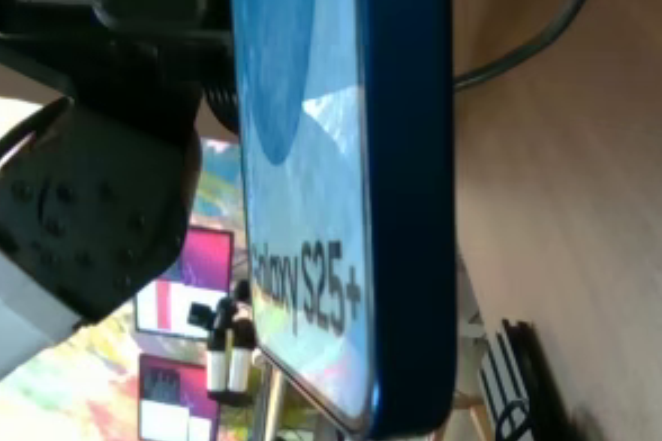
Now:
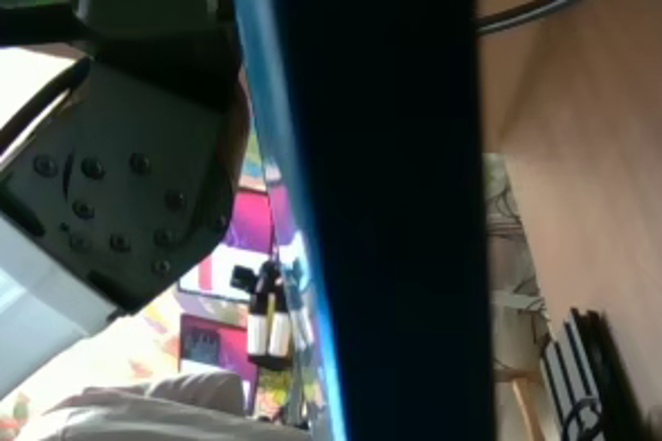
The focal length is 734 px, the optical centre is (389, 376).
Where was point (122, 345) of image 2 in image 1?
[81, 385]
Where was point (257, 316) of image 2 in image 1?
[216, 352]
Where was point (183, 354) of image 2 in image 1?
[142, 394]
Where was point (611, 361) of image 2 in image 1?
[539, 366]
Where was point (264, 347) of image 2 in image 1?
[224, 383]
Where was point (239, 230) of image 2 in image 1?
[196, 269]
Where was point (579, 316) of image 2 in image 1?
[510, 326]
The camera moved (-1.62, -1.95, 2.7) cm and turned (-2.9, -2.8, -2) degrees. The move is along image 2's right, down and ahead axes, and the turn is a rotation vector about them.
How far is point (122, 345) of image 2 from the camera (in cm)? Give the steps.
In image 1: (81, 385)
Lens distortion: small
Corrected for the turn = (81, 385) rotated by (2.9, 2.8, 2) degrees = (123, 338)
Disparity in y = 338 − 345 = -7 px, too small to triangulate
Depth by eye ≈ 314.0 cm
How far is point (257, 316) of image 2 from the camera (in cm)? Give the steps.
In image 1: (216, 352)
Lens distortion: small
Corrected for the turn = (216, 352) rotated by (2.9, 2.8, 2) degrees = (255, 310)
Disparity in y = 310 − 316 = -6 px, too small to triangulate
Depth by eye ≈ 218.5 cm
